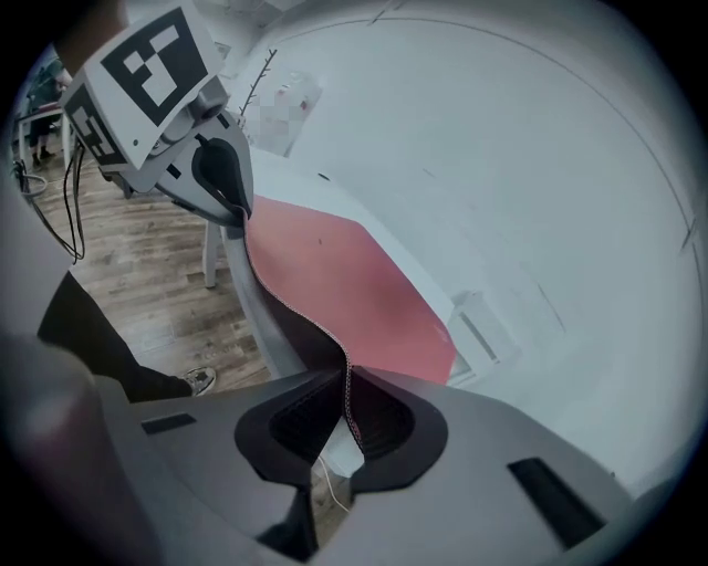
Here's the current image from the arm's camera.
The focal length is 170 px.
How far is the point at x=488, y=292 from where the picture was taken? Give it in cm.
The point at x=488, y=292 sits about 59.9 cm away.
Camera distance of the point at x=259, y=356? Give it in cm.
Estimated at 72.8 cm.
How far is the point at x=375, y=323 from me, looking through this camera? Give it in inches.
Its depth is about 8.2 in.
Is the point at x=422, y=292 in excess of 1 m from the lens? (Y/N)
N.
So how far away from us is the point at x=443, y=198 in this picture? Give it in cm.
It's 63.4 cm away.
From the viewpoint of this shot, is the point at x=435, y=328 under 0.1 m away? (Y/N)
N.
